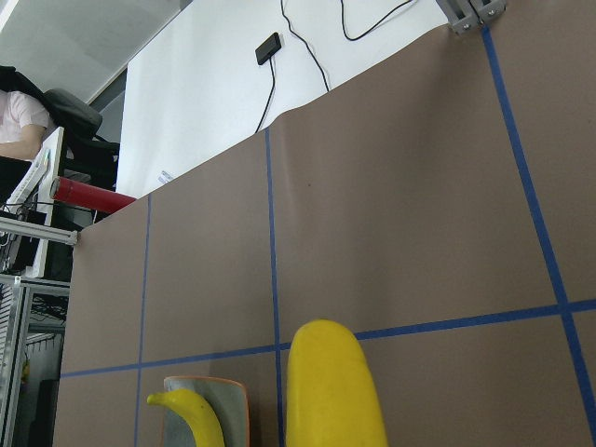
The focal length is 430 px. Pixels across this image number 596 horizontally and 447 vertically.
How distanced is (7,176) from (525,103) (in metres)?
2.097

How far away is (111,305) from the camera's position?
1.059 metres

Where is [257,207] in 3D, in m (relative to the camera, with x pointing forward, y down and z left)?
(0.782, -0.027, 0.074)

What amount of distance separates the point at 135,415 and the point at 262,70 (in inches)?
32.45

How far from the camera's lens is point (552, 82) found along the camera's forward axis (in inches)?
19.34

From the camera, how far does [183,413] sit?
2.182ft

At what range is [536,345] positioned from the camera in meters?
0.446

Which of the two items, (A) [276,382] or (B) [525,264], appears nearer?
(B) [525,264]

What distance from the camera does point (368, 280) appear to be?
1.954ft

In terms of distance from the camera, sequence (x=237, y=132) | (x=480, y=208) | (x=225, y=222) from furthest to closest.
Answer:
(x=237, y=132)
(x=225, y=222)
(x=480, y=208)

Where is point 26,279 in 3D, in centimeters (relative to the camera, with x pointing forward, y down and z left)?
(172.5, 23.3, 109.4)

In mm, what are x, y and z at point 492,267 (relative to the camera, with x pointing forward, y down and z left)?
(492, 52, -222)

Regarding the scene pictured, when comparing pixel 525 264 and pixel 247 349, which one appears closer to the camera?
pixel 525 264

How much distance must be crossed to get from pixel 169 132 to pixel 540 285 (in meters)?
1.091

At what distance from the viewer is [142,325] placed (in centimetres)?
94.5

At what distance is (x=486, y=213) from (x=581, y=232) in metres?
0.099

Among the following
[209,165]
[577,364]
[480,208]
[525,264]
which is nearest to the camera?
[577,364]

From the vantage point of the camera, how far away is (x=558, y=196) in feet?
1.518

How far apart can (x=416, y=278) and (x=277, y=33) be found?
0.745m

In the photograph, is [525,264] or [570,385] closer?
[570,385]

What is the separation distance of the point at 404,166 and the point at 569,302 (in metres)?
0.260

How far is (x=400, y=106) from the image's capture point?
62.2cm

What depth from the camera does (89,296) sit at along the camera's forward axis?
1.145 m
